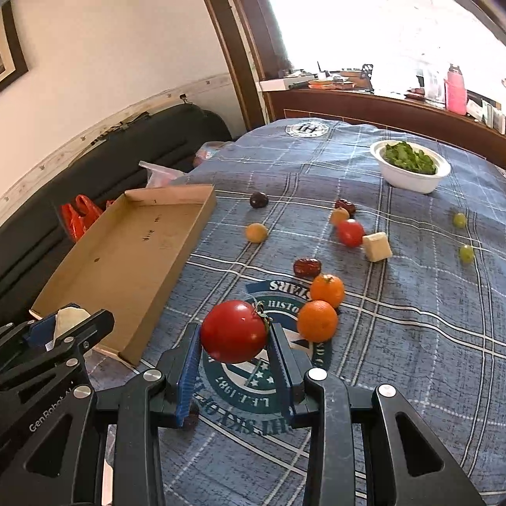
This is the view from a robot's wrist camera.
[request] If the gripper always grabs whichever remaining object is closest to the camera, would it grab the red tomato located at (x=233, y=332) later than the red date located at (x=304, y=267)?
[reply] no
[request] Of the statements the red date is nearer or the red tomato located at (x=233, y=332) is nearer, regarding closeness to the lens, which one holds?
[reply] the red tomato is nearer
